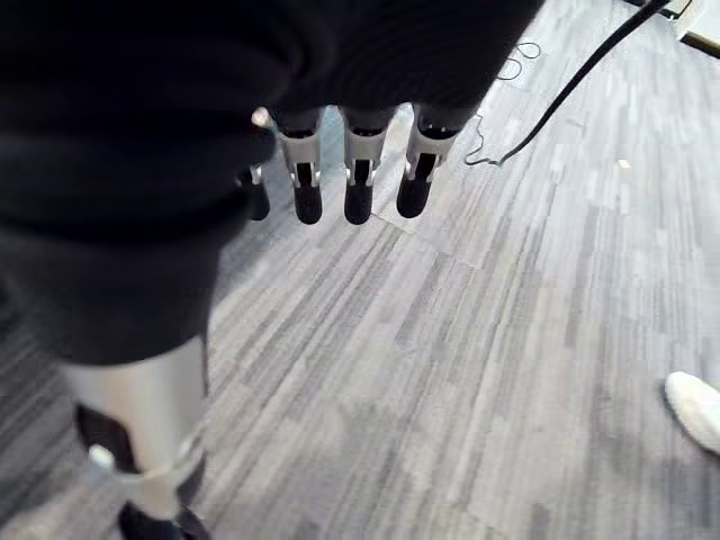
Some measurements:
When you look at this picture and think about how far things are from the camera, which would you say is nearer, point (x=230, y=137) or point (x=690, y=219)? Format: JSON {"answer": "point (x=230, y=137)"}
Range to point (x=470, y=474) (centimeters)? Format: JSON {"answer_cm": 51.1}
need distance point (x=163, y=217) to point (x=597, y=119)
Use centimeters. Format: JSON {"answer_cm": 133.8}
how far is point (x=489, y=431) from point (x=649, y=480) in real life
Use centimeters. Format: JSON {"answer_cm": 26.1}
